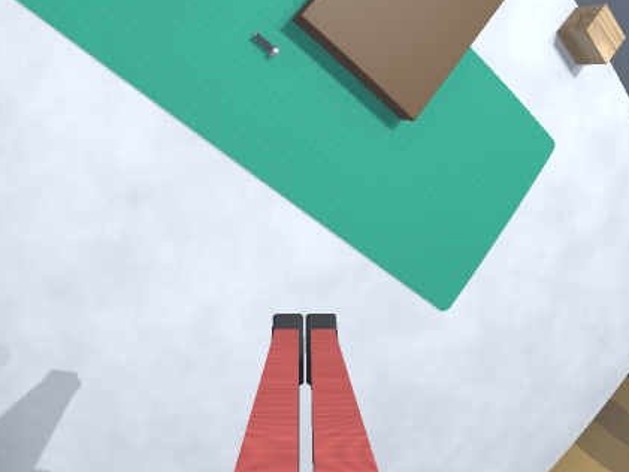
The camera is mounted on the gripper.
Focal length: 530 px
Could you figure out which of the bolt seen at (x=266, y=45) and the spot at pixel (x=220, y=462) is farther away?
the spot at pixel (x=220, y=462)

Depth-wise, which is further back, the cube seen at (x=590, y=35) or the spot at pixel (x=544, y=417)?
the spot at pixel (x=544, y=417)

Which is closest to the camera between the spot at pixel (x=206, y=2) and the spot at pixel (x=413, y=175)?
the spot at pixel (x=206, y=2)

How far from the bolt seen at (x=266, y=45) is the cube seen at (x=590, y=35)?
~0.298 m

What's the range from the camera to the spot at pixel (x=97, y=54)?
~0.340 m

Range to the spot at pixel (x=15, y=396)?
~0.381 m

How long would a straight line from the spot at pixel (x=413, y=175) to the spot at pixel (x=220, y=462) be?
~0.310 m

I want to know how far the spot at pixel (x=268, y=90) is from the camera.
~0.386 m

